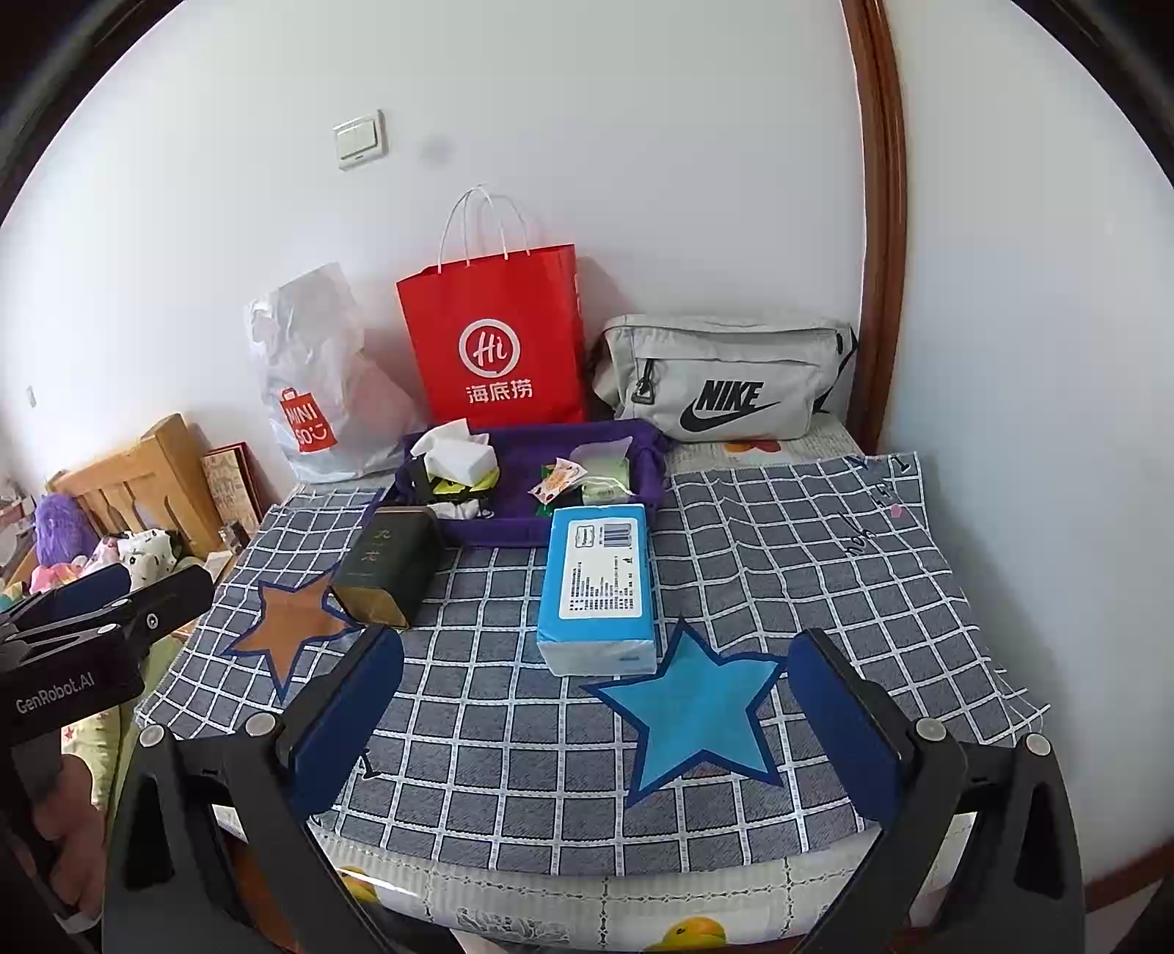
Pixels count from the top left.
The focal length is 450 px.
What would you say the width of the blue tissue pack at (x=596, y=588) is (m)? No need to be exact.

0.09 m

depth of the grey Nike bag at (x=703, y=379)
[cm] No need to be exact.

58 cm

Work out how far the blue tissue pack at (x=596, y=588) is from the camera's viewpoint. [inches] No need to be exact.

14 in

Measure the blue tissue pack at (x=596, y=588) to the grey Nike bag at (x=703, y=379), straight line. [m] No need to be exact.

0.34 m

